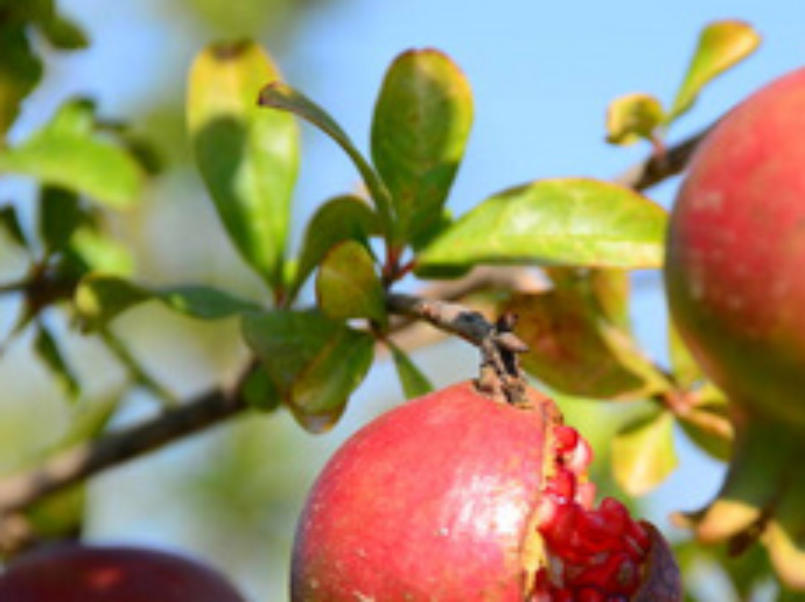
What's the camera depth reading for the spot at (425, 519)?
52.2 centimetres.
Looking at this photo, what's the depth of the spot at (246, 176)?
Roughly 65.4 centimetres.
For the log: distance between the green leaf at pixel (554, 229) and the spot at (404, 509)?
About 9.9 centimetres.
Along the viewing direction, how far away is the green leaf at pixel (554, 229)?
Its depth is about 60.1 centimetres.
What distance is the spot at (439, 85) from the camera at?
Roughly 60.6 centimetres.
